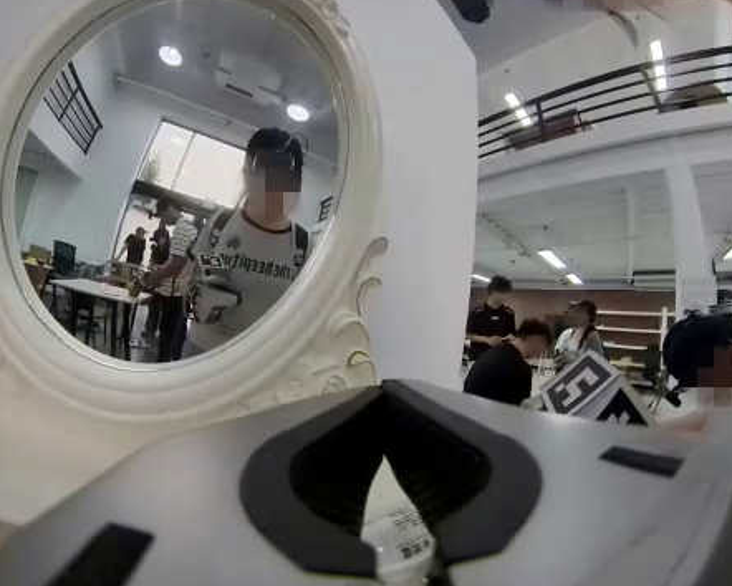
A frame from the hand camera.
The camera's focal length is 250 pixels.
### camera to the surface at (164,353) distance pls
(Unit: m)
approximately 0.240 m

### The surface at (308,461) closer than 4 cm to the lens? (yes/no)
no

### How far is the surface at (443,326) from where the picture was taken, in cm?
approximately 53.1 cm

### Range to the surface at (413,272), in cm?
approximately 45.5 cm

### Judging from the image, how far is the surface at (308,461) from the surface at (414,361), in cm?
approximately 42.9 cm

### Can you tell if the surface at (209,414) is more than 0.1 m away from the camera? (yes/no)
yes

